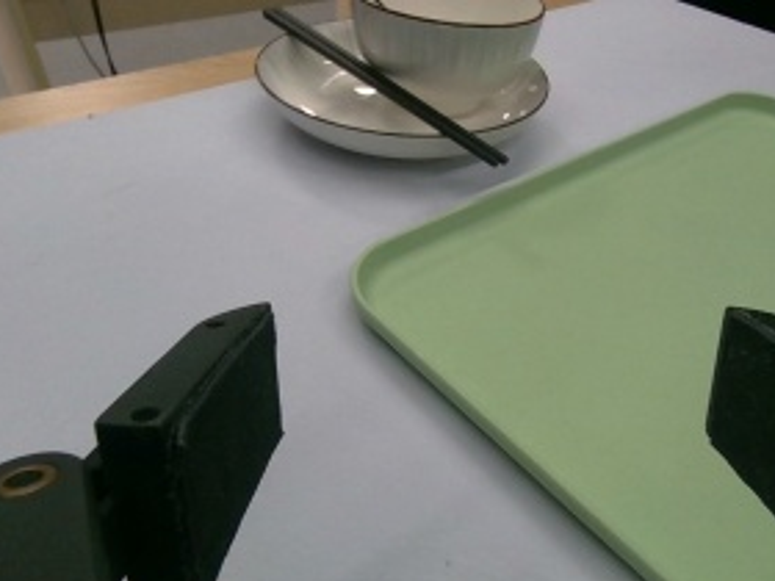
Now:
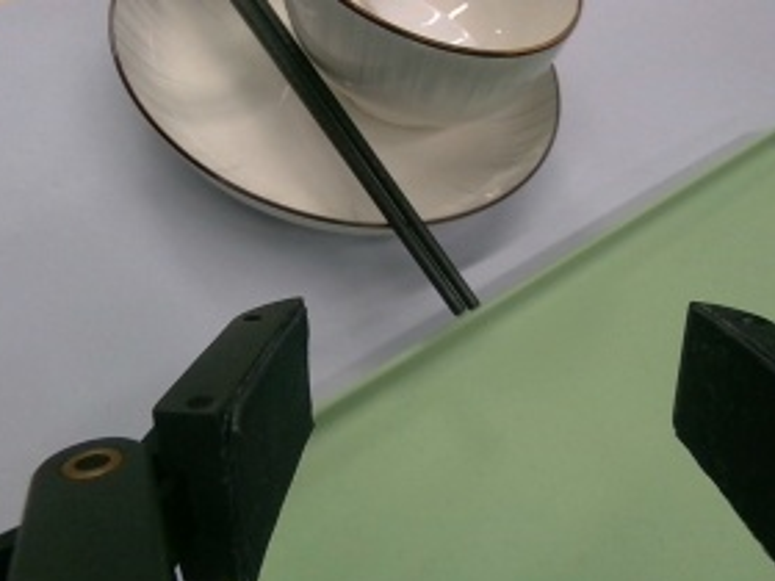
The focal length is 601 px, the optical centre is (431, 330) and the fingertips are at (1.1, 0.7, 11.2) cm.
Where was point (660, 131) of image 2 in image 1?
[633, 110]
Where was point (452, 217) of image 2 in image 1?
[483, 130]
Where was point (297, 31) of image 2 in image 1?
[368, 58]
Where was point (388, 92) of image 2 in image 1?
[431, 75]
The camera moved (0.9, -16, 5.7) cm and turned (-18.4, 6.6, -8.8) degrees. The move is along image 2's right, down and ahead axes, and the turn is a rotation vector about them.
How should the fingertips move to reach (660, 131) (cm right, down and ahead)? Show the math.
Match in image 1: (633, 110)
Lens distortion: small
Corrected for the turn = (633, 110) rotated by (18.4, -6.6, 8.8) degrees = (639, -96)
Shift in y = -96 - 131 = -227 px
Pixels from centre = -96 - 330 = -426 px
Depth = (focal length * move down - pixels from centre * move ahead) / shift = (601 * (-16) - (-426) * 5.7) / (-227) = (-9616 - (-2428.2)) / (-227) = -7187.8 / (-227) = 31.7 cm
Right of the camera = (x - centre x) * depth / focal length = (660 - 431) * 31.7 / 601 = 12.1 cm
Down from the camera = (y - centre y) * depth / focal length = (131 - 330) * 31.7 / 601 = -10.5 cm
From the fingertips = (right, down, depth) - fingertips = (12.1, -10.5, 31.7) - (1.1, 0.7, 11.2) = (11.0, -11.2, 20.5) cm
Between the fingers? no
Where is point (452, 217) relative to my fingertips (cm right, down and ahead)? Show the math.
Match in image 1: (483, 130)
Lens distortion: small
Corrected for the turn = (483, 130) rotated by (18.4, -6.6, 8.8) degrees = (468, -109)
Shift in y = -109 - 217 = -326 px
Pixels from centre = -109 - 330 = -439 px
Depth = (focal length * move down - pixels from centre * move ahead) / shift = (601 * (-16) - (-439) * 5.7) / (-326) = (-9616 - (-2502.3)) / (-326) = -7113.7 / (-326) = 21.8 cm
Right of the camera = (x - centre x) * depth / focal length = (452 - 431) * 21.8 / 601 = 0.8 cm
Down from the camera = (y - centre y) * depth / focal length = (217 - 330) * 21.8 / 601 = -4.1 cm
From the fingertips = (right, down, depth) - fingertips = (0.8, -4.1, 21.8) - (1.1, 0.7, 11.2) = (-0.3, -4.8, 10.6) cm
Between the fingers? no
